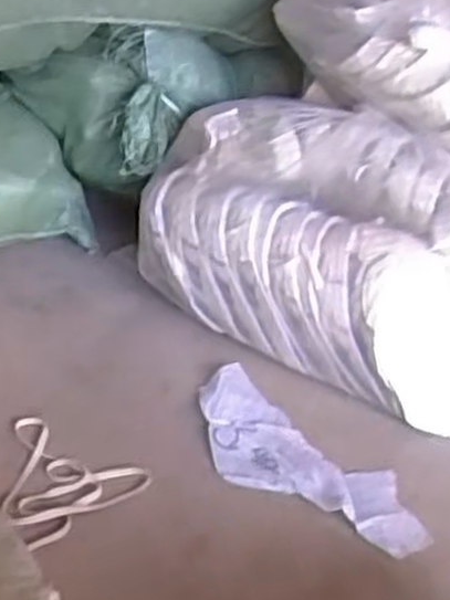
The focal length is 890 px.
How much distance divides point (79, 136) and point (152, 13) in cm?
22.3

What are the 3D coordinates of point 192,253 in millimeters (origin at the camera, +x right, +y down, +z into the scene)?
(-42, -60, 1142)

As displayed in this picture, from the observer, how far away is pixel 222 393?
1.111 m

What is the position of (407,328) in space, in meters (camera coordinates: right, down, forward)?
(0.203, 0.028, 1.048)

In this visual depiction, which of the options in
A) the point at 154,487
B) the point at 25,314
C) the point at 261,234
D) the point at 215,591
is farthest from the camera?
the point at 25,314

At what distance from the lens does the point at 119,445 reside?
3.411 feet

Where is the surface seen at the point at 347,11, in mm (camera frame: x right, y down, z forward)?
(152, -352, 1066)

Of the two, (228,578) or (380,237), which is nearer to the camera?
(228,578)

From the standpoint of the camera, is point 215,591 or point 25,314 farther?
point 25,314

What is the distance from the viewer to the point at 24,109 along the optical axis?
1.384 m

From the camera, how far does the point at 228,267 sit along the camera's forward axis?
3.660ft

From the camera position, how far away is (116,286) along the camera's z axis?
50.76 inches

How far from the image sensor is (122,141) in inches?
49.18

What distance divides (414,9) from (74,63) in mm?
533

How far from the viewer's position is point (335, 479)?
3.308 ft

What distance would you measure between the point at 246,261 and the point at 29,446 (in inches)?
13.10

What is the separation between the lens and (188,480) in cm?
101.3

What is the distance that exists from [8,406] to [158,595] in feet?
0.995

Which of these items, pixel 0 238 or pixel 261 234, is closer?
pixel 261 234

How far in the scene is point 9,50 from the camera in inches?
50.22

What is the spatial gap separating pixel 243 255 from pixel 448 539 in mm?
372

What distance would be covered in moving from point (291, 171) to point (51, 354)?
15.33 inches

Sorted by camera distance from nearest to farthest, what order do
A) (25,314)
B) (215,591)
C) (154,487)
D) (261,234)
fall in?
(215,591), (154,487), (261,234), (25,314)
